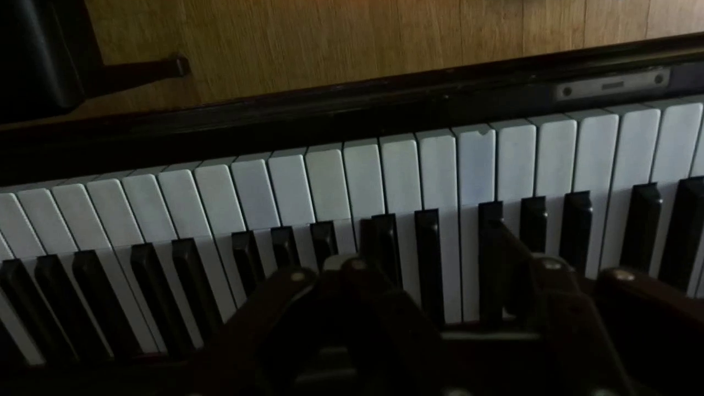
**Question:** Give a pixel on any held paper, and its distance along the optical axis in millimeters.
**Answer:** not in this picture

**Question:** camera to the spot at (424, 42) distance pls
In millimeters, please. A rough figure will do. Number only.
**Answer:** 923

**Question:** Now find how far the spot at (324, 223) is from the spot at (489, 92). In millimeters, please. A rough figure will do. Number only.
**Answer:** 131

